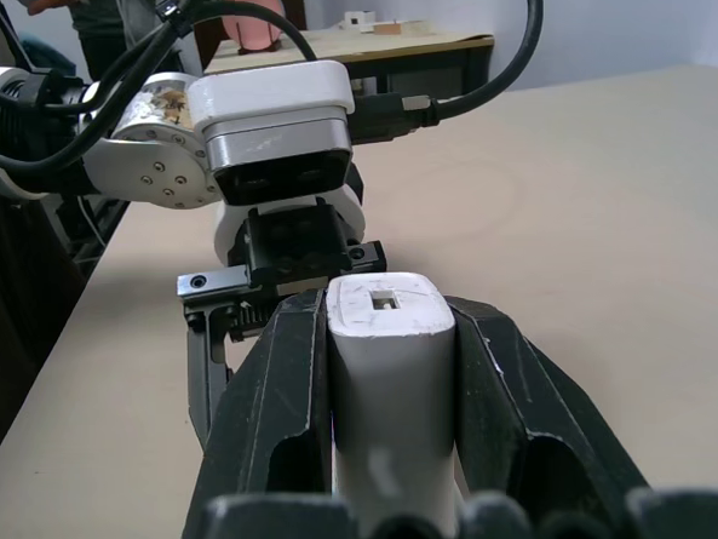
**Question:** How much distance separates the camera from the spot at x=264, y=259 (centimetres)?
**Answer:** 16.4

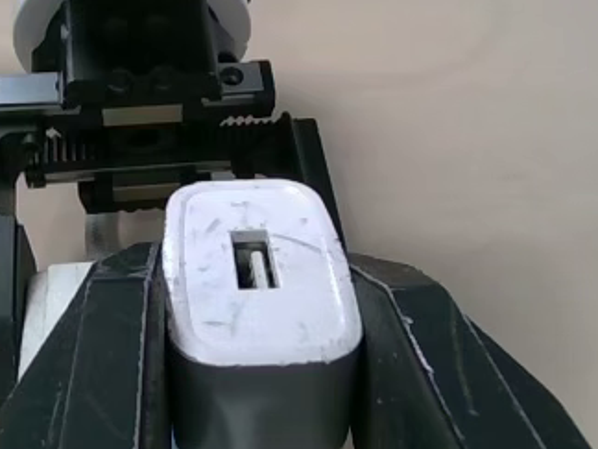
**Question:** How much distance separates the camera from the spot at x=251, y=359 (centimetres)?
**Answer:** 7.8

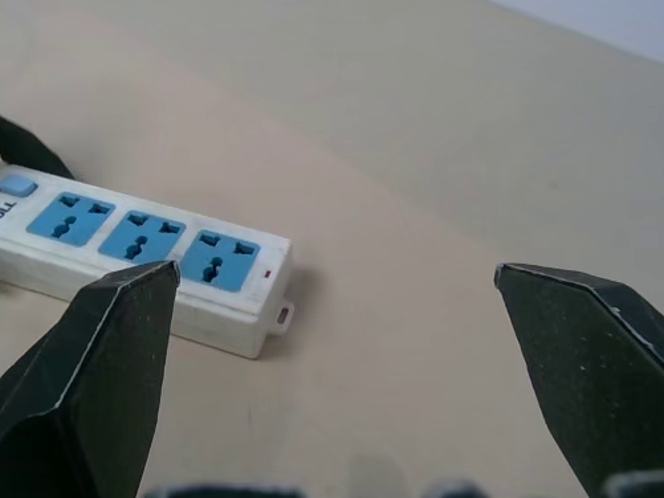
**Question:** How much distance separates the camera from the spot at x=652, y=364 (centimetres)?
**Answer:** 6.6

